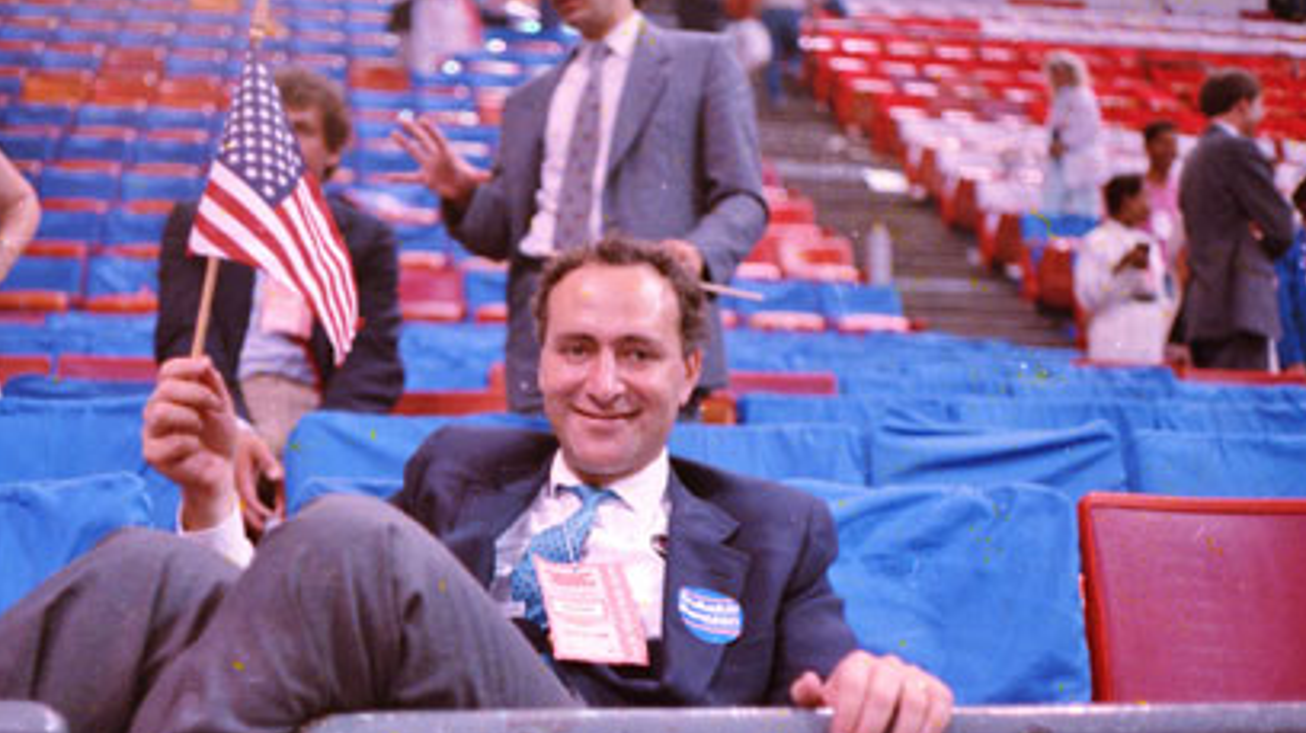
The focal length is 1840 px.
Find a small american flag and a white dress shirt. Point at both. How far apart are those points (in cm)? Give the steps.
Small american flag: pixel (276, 209), depth ~ 177.2 cm
White dress shirt: pixel (606, 542), depth ~ 178.2 cm
Offset across the image ~ 45.2 cm
Depth offset = 178.2 - 177.2 = 1.0 cm
Total distance = sqrt(offset across the image**2 + depth offset**2) = sqrt(45.2**2 + 1.0**2) = 45.2 cm
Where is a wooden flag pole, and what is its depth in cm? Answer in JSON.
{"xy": [212, 260], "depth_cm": 164.4}
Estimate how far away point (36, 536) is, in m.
1.903
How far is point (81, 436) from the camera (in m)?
2.338
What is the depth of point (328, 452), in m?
2.242
